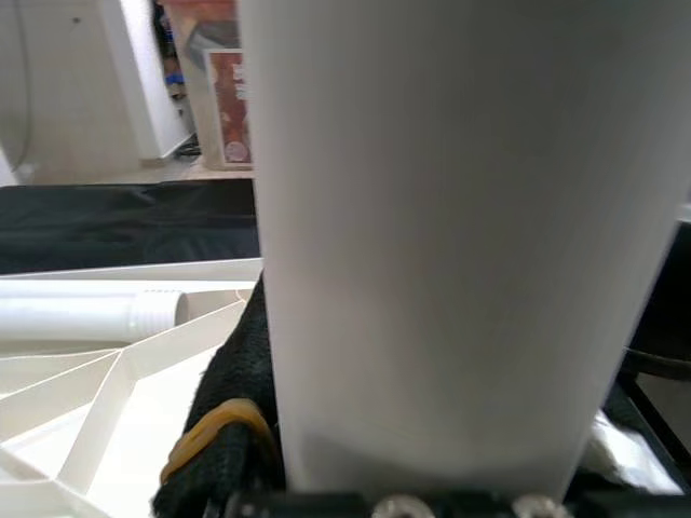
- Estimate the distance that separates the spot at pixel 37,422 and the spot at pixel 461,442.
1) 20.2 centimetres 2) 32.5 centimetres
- 2
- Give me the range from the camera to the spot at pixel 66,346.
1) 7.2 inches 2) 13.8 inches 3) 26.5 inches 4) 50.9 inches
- 2
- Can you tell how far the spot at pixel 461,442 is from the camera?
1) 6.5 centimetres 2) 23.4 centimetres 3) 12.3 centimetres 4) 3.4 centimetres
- 1
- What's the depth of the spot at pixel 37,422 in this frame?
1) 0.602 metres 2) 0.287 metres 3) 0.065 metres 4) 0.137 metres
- 2
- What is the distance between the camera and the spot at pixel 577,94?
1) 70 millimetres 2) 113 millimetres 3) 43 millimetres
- 3
